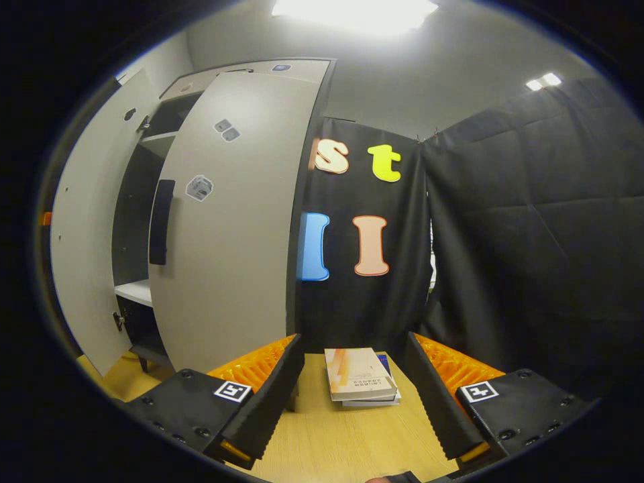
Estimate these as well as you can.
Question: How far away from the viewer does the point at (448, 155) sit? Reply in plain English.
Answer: Relative to the camera, the point at (448, 155) sits at a depth of 0.884 m.

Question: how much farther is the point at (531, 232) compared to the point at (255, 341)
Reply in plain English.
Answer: Depth-wise, the point at (531, 232) exceeds the point at (255, 341) by 0.065 m.

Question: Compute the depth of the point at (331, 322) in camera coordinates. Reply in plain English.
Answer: The point at (331, 322) has a depth from the camera of 0.928 m.

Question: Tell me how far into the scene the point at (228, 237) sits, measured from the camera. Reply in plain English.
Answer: The point at (228, 237) lies at roughly 0.379 m from the camera.

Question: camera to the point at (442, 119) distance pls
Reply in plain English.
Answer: The photo places the point at (442, 119) at a depth of 1.010 m.

